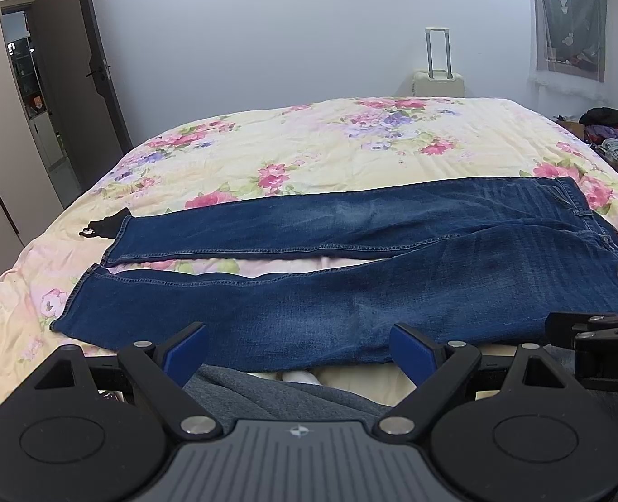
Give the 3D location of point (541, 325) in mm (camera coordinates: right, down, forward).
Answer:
(278, 89, 326)

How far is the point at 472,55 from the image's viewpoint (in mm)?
1931

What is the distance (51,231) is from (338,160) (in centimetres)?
81.6

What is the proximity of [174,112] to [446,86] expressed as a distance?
2056 millimetres

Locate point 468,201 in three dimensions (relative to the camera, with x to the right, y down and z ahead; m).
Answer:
(0.311, -0.096, 0.600)

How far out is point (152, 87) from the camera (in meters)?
2.26

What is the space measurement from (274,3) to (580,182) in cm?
217.4

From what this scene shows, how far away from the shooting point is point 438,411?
6.6cm

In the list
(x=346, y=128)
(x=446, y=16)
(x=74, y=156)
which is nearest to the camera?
(x=346, y=128)

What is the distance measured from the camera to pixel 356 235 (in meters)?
0.57

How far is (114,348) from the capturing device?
1.369ft

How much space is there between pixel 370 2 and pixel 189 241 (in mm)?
2138

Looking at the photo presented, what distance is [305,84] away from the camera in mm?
2218

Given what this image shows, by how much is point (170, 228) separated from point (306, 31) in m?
1.99

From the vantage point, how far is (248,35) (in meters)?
2.01

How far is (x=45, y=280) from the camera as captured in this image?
0.55 metres

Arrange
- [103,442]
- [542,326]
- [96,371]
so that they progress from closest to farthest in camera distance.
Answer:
[103,442]
[96,371]
[542,326]

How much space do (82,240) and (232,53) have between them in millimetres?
1998

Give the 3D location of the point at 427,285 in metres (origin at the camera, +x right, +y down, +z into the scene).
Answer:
(0.163, 0.047, 0.443)

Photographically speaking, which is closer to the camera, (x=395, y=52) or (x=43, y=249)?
(x=43, y=249)

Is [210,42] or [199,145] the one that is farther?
[210,42]

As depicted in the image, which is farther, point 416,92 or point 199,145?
point 416,92

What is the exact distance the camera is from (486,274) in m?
0.43
